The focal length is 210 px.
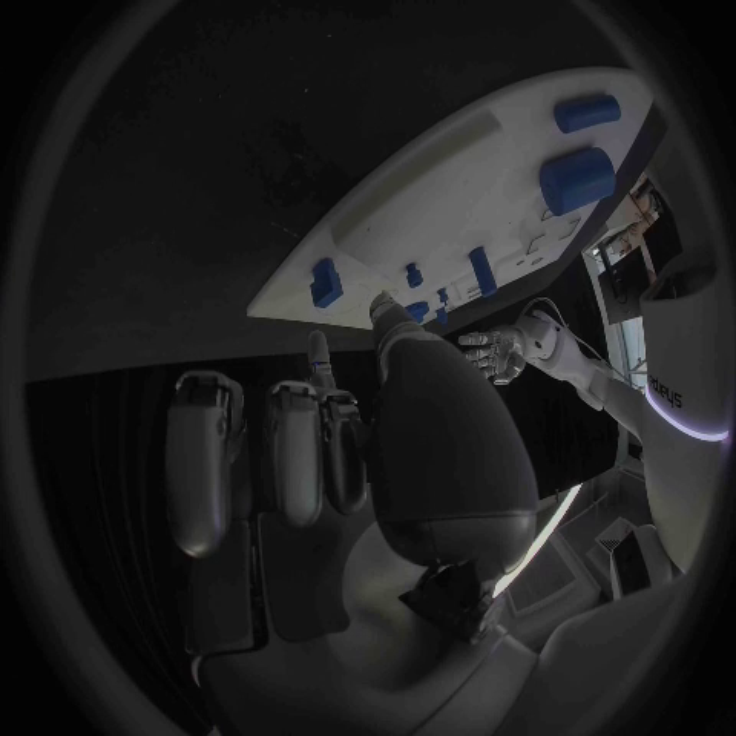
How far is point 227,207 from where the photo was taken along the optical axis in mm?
86

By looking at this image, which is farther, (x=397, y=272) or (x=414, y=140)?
(x=397, y=272)

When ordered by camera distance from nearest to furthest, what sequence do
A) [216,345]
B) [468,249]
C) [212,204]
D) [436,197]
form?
[212,204]
[436,197]
[468,249]
[216,345]

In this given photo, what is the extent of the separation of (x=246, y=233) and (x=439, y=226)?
0.13m

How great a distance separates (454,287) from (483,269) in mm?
134

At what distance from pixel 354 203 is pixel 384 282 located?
0.11 meters

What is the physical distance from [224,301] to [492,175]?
0.718 ft

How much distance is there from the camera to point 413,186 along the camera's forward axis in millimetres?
92

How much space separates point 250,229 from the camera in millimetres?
106

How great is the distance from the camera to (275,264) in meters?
0.14

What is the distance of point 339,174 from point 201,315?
158 millimetres

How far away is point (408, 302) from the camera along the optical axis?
0.30 meters

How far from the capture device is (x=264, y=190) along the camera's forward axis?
0.09m

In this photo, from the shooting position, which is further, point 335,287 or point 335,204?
point 335,287

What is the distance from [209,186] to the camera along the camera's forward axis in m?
0.07

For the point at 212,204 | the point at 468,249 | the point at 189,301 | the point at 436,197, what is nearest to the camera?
the point at 212,204

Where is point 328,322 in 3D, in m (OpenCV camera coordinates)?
(-0.046, -0.048, 0.271)

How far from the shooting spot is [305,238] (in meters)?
0.13

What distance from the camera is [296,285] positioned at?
6.65 inches

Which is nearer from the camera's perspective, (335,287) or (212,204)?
(212,204)

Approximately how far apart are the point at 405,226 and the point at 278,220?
8.1cm

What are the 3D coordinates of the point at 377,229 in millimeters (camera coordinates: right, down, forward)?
(9, -68, 116)

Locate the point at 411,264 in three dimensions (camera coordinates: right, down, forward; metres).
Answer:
(0.042, -0.071, 0.165)
